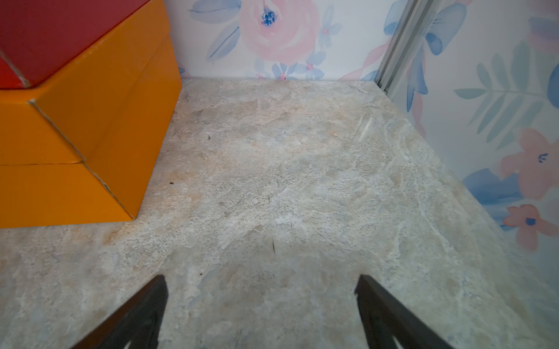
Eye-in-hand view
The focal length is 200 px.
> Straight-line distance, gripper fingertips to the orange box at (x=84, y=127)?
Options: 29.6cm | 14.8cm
14.8cm
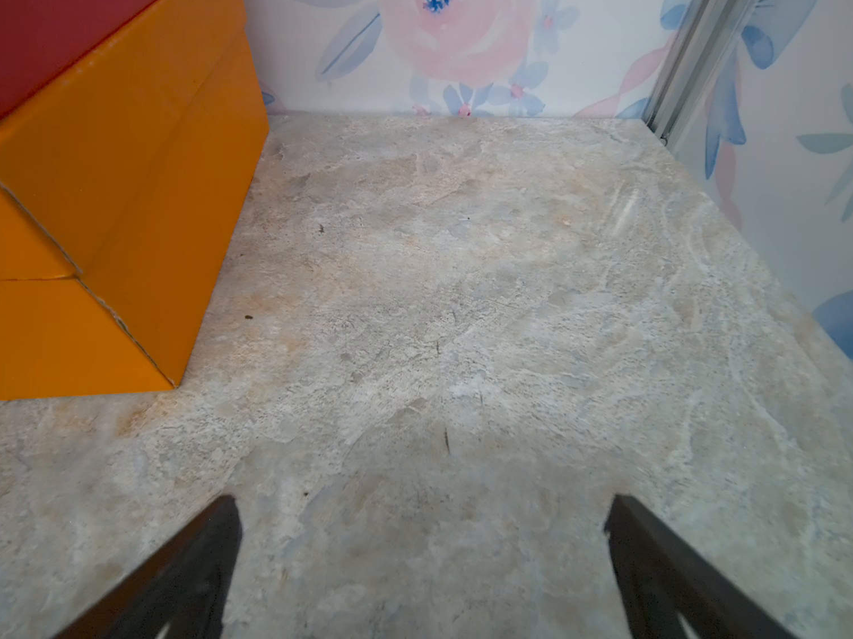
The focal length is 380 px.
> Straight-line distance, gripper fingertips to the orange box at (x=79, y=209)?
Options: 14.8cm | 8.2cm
14.8cm
